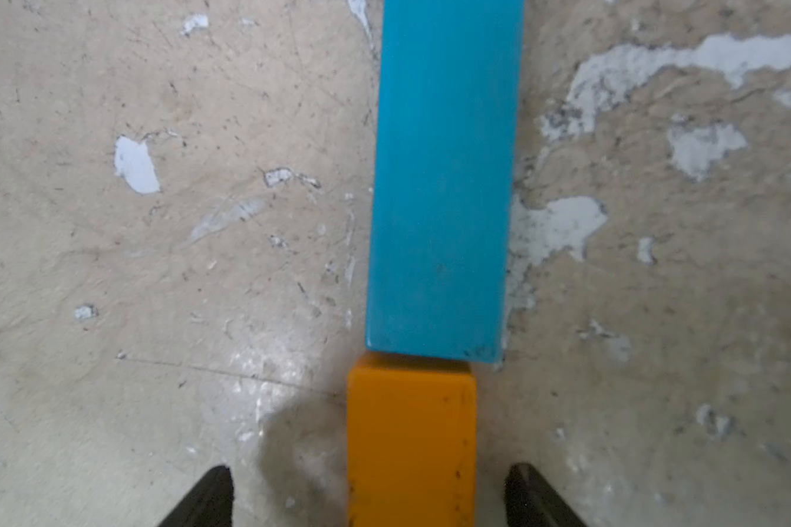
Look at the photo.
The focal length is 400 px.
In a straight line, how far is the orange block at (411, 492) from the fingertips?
1.2 centimeters, roughly.

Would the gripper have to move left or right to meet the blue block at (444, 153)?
Right, judging by the image.

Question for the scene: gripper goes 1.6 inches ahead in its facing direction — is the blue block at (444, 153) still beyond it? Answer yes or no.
no

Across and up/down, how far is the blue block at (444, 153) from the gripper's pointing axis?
It's 1.6 centimeters to the right and 6.9 centimeters up.

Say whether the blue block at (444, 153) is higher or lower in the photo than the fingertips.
In the photo, the blue block at (444, 153) appears higher than the fingertips.

